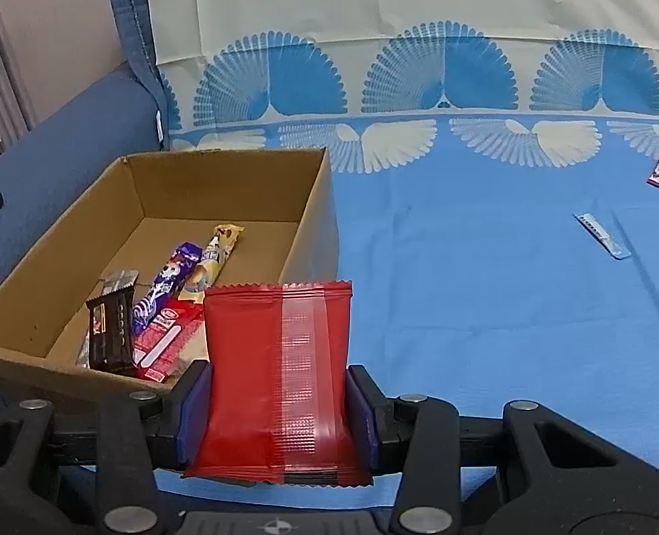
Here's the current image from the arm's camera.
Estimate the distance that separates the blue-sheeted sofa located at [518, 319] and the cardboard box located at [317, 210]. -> 23.7 centimetres
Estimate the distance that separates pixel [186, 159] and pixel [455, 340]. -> 38.6 centimetres
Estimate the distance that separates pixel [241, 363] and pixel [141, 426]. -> 5.8 centimetres
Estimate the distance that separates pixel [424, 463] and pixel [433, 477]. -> 0.4 centimetres
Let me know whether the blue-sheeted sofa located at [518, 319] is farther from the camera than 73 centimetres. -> nope
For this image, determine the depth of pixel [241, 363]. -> 13.9 centimetres
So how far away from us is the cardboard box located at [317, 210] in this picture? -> 49.4 centimetres
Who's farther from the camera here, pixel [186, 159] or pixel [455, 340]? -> pixel [186, 159]
